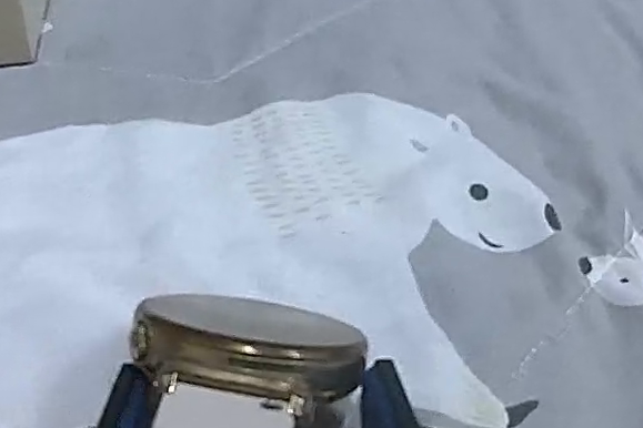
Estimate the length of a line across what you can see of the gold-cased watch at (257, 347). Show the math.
True size ≈ 4.0 cm
Edge pixels: (132, 325), (364, 366)
Size in pixels = √((364 - 132)² + (366 - 325)²) = 236 px
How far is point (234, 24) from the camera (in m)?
0.227
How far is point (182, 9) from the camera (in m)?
0.234
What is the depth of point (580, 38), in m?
0.230
